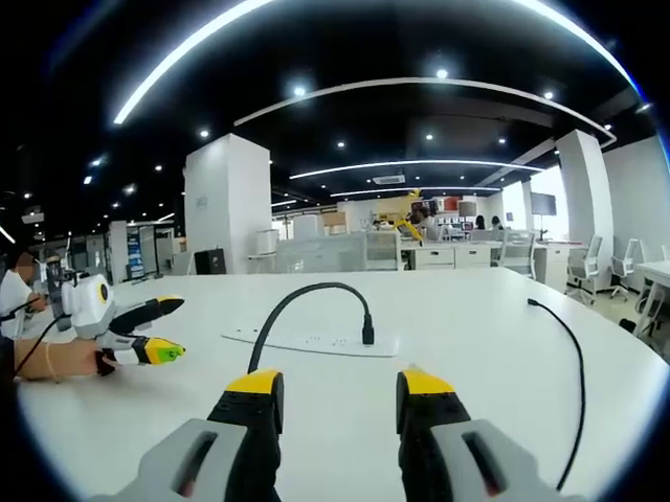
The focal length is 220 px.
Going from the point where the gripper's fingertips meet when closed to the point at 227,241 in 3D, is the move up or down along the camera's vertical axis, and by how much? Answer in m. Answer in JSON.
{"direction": "up", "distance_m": 0.381}

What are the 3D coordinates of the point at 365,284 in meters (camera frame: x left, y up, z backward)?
(-0.088, -0.061, -0.689)

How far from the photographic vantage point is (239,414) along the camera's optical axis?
0.070 metres

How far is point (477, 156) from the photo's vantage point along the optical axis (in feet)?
13.355

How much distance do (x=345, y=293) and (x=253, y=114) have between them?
2979 mm

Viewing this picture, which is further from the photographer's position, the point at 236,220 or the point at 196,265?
the point at 236,220

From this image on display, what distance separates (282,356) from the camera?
0.288 meters

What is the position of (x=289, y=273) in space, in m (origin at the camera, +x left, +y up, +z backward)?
(0.233, -0.038, -1.056)

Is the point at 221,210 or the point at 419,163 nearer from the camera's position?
the point at 221,210

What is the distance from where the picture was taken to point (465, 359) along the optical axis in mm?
230

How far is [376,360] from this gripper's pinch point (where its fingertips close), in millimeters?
157

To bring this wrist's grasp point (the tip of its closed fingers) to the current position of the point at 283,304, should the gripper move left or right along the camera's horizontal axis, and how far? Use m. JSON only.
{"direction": "left", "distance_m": 0.056}

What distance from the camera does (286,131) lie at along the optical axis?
10.743 feet

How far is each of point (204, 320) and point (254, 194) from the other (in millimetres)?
3089

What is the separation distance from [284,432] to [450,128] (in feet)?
14.737

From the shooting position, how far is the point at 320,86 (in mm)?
2117

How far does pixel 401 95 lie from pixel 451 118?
3.677 ft

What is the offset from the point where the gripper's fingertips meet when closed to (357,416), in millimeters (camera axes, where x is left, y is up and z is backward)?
(-7, -83, -40)

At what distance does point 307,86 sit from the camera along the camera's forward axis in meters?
2.087

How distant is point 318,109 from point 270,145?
4.653 ft

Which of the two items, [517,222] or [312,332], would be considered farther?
[517,222]

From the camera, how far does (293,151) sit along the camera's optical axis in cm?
409.2

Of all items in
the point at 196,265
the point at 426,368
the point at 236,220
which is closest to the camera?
the point at 426,368

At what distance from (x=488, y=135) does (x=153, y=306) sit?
5013mm

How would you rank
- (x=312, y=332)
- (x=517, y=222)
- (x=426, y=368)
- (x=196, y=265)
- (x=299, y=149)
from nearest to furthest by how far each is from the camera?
(x=426, y=368)
(x=312, y=332)
(x=196, y=265)
(x=299, y=149)
(x=517, y=222)

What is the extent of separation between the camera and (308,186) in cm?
535.6

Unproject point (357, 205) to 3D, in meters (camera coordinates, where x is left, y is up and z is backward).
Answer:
(-0.502, 1.526, -5.454)
